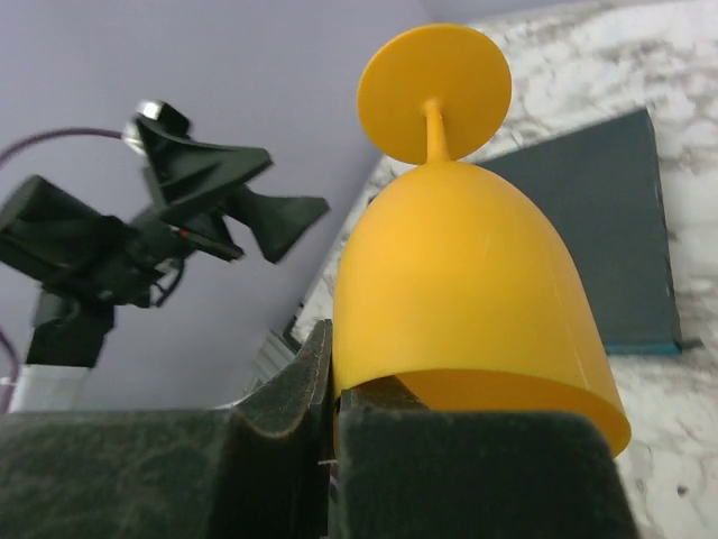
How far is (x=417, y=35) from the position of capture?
7.40 inches

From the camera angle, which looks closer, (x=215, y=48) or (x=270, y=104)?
(x=215, y=48)

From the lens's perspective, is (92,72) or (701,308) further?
(92,72)

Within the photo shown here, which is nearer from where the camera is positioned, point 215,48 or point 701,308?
point 701,308

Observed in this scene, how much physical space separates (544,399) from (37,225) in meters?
0.372

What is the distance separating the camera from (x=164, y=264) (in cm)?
38.3

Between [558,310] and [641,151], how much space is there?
52.2cm

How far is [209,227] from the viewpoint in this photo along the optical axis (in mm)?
348

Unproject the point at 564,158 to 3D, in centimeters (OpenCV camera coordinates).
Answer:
(26.9, -15.1, 58.0)

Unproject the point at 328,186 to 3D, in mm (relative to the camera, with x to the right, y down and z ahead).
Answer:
(-70, -175, 898)

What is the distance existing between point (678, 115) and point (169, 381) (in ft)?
2.999

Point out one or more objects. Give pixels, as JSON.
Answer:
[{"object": "yellow wine glass", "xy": [460, 303]}]

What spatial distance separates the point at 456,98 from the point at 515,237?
0.121 metres

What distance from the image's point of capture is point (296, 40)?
30.29 inches

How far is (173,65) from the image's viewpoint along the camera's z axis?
0.671 meters

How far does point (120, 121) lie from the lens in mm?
653

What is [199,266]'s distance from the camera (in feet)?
2.624

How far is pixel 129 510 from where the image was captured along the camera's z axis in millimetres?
29
